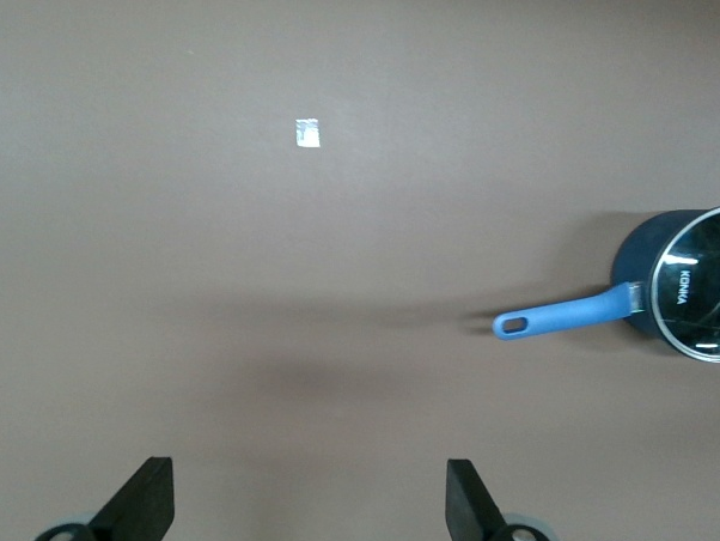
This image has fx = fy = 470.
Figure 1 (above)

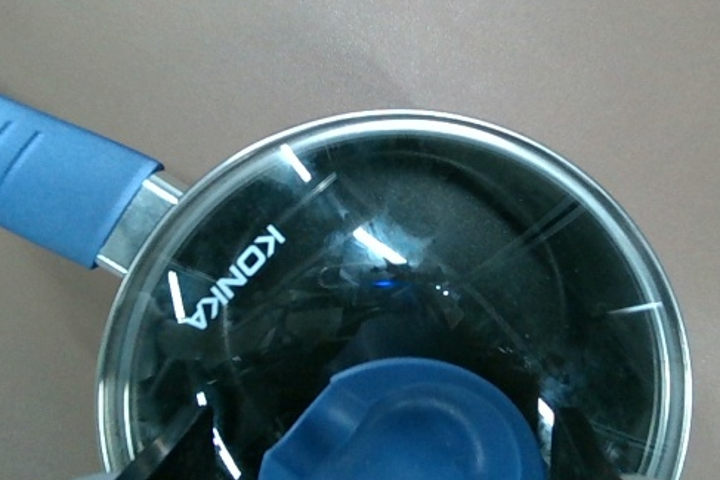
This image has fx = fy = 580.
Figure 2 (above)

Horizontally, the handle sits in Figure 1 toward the right.
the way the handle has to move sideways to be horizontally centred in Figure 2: right.
